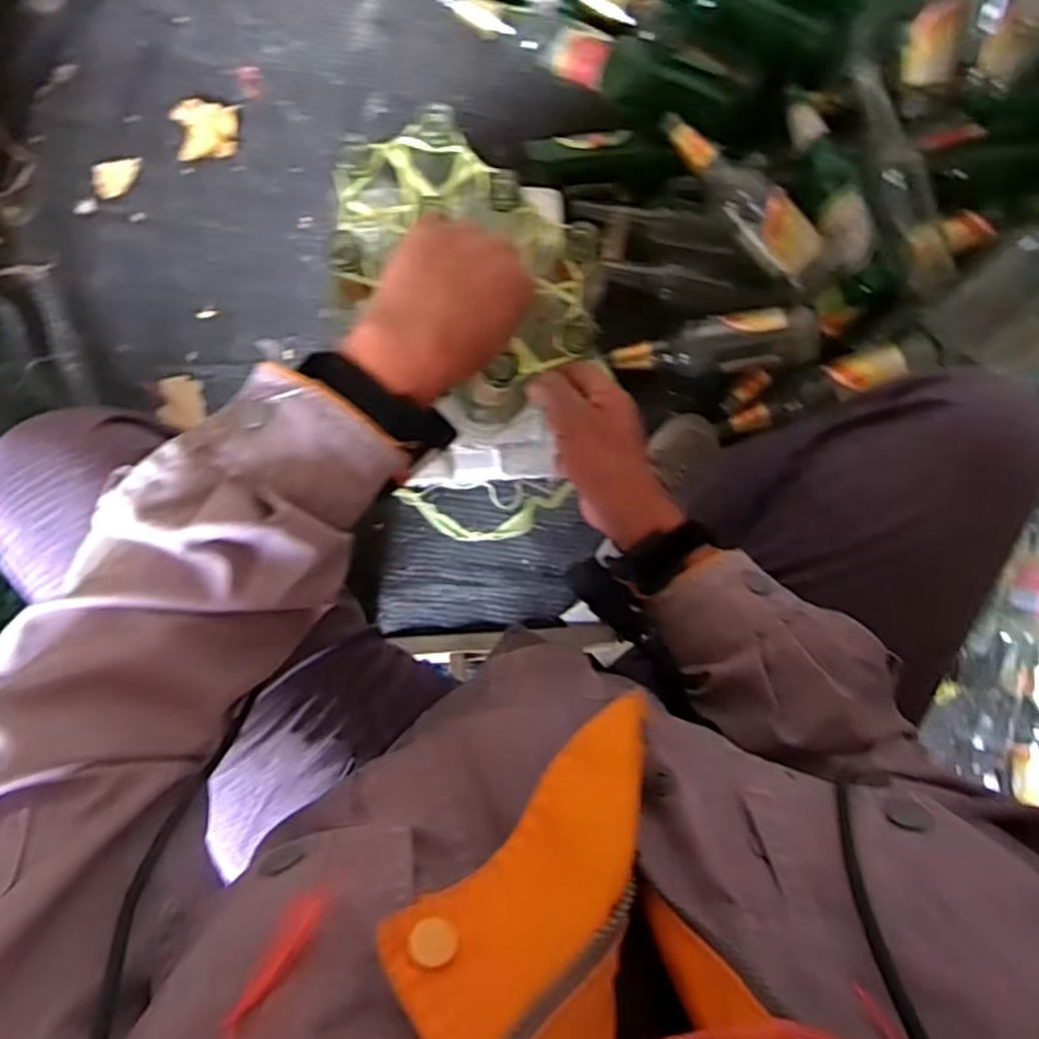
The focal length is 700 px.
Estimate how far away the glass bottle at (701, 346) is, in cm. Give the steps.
Opposite edges: (608, 359), (820, 332)
Actual span ≈ 26.3 cm
Span in the image = √((820 − 608)² + (359 − 332)²) = 214 px
Distance = focal length × actual span ÷ span in the image = 700 × 26.3 ÷ 214 = 86.0 cm
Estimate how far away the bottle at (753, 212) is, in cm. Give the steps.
Opposite edges: (667, 115), (803, 277)
Actual span ≈ 24.5 cm
Span in the image = √((803 − 667)² + (277 − 115)²) = 212 px
Distance = focal length × actual span ÷ span in the image = 700 × 24.5 ÷ 212 = 80.9 cm
